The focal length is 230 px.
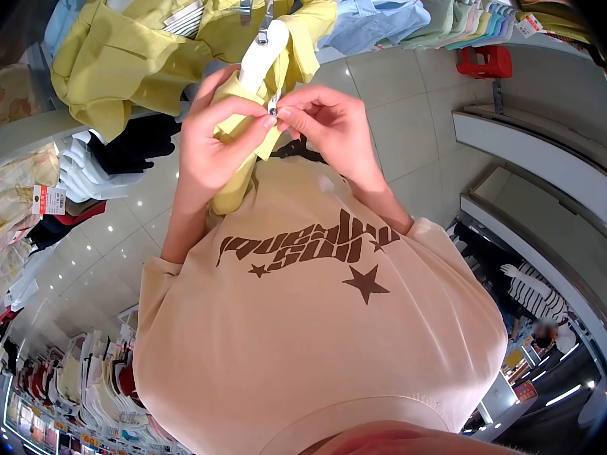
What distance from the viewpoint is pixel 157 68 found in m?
0.292

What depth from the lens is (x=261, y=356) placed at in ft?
0.525

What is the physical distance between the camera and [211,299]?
215 mm

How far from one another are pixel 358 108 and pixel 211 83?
163 mm

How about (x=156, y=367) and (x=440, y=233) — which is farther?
(x=440, y=233)

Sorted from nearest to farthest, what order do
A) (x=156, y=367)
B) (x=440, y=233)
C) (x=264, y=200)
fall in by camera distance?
(x=156, y=367) < (x=264, y=200) < (x=440, y=233)

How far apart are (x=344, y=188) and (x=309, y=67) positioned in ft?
0.629

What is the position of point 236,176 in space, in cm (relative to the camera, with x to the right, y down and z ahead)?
(-8.2, -6.3, 27.4)

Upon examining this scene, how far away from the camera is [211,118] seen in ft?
0.635

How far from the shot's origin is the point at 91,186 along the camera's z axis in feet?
1.659

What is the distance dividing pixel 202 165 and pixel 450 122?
2.183 m

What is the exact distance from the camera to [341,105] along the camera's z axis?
22.2 cm

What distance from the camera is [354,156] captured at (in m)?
0.248

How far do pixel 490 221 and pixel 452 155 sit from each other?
0.958 meters

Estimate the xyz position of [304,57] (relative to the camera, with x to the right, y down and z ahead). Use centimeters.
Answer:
(0.3, -21.9, 24.0)

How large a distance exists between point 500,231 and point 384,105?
6.126ft

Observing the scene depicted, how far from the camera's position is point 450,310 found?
200 millimetres

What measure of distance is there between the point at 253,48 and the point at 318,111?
0.378ft

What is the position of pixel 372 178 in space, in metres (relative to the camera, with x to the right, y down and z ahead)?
(0.085, -0.061, 0.274)

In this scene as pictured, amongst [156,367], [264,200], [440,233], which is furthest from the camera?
[440,233]

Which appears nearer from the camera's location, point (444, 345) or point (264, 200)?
point (444, 345)

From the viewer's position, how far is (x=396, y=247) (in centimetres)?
26.7
